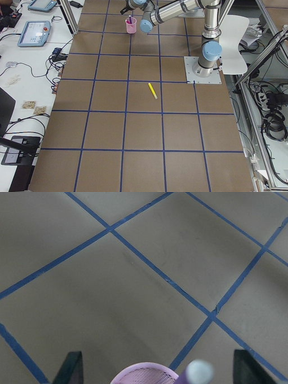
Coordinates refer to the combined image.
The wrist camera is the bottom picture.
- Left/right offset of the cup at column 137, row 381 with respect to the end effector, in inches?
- left 0.5 inches
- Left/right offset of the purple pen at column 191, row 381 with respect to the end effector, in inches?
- right 1.0 inches
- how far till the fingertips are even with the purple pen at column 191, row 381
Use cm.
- 2.3 centimeters
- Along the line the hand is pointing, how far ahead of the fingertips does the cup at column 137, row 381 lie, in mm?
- 105 millimeters
